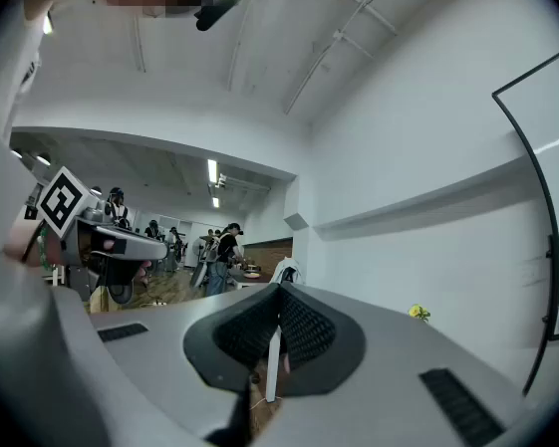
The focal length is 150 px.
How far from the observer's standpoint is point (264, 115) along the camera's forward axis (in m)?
1.748

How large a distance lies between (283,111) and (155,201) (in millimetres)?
5782

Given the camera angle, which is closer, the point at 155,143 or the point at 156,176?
the point at 155,143

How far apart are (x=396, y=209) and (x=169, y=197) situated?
264.22 inches

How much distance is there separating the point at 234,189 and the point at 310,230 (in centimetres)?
390.2

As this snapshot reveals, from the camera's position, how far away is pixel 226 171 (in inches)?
152.11

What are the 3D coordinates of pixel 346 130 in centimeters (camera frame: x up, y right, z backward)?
(92.9, 67.6, -126.8)

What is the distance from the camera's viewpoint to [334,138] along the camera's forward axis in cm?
145.0

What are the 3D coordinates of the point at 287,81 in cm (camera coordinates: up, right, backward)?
(187.5, 9.2, -148.4)

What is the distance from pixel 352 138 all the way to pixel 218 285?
254.8 cm

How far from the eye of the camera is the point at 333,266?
1.447 metres

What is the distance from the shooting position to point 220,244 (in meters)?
2.298

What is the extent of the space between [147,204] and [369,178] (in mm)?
6889

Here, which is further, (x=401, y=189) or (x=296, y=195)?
(x=296, y=195)

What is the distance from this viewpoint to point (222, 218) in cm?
583.6

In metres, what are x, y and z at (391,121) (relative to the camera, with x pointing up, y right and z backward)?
(0.718, 0.807, -0.780)

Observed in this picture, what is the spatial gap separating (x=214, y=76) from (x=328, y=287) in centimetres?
309.8

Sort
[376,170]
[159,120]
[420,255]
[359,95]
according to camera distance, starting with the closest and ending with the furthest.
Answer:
[420,255]
[376,170]
[359,95]
[159,120]

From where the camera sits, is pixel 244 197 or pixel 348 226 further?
pixel 244 197

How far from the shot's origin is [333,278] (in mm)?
1415

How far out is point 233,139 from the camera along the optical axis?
1.524m

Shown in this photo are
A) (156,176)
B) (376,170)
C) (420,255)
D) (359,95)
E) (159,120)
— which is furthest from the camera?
(156,176)

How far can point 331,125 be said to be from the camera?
5.045 ft
